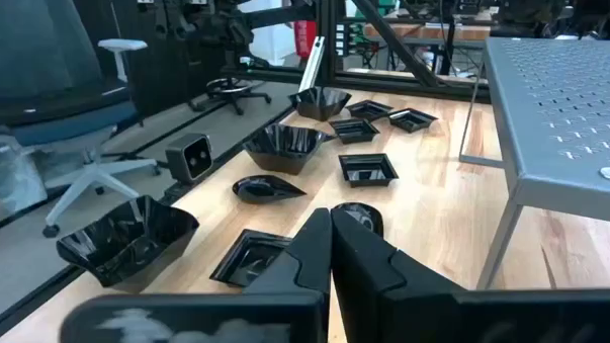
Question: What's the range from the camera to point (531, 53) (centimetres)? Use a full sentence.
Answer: The depth of point (531, 53) is 27.9 cm.

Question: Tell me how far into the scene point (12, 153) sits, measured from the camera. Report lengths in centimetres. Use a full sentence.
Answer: From where the picture was taken, point (12, 153) is about 152.7 cm away.

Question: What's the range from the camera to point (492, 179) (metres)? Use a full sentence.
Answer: The distance between the lens and point (492, 179) is 0.391 m.

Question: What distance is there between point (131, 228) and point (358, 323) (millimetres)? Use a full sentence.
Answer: The actual distance between point (131, 228) and point (358, 323) is close to 276 mm.

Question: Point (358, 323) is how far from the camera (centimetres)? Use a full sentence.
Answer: Relative to the camera, point (358, 323) sits at a depth of 7.7 cm.

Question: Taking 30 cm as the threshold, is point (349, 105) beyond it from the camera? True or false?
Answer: True.

